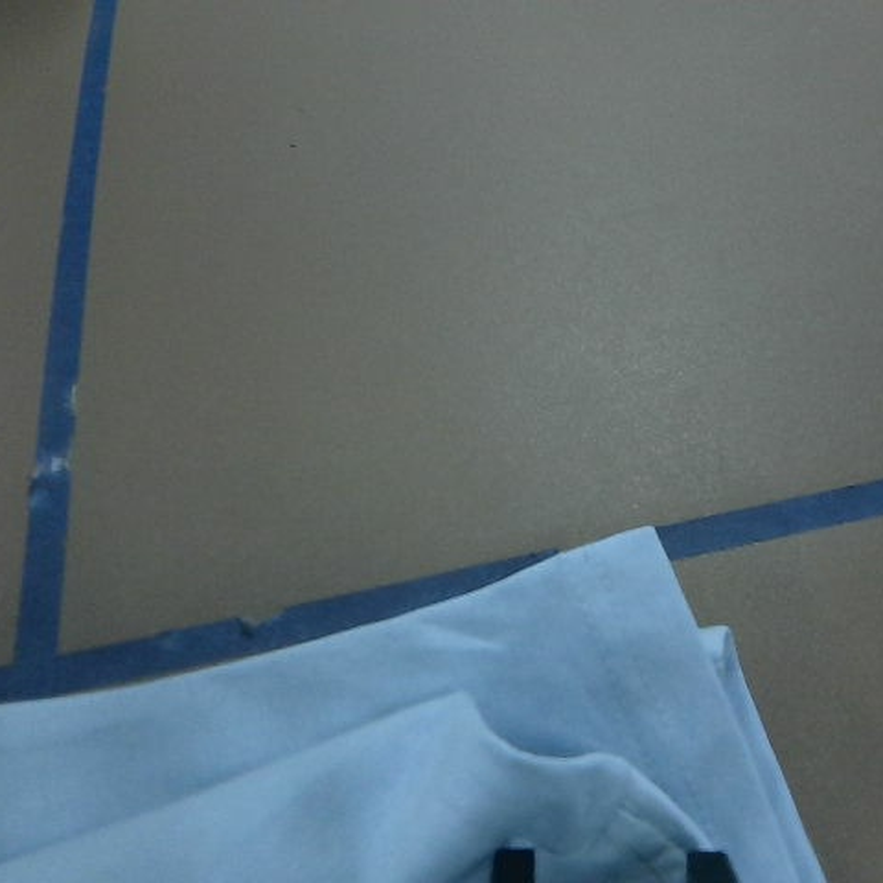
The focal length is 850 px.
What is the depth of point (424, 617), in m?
0.198
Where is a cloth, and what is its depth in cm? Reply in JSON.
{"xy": [576, 666], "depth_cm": 18.7}
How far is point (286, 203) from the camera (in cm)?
29.4
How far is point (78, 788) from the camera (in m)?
0.179
